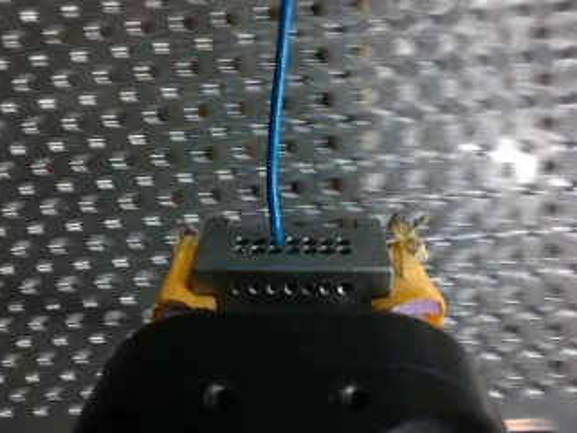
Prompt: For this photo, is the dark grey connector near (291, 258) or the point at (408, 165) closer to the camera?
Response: dark grey connector near (291, 258)

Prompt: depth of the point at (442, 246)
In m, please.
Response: 0.274

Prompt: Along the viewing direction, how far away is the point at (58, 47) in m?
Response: 0.270

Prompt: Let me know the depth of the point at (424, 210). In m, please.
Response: 0.272

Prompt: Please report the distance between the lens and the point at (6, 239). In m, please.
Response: 0.281

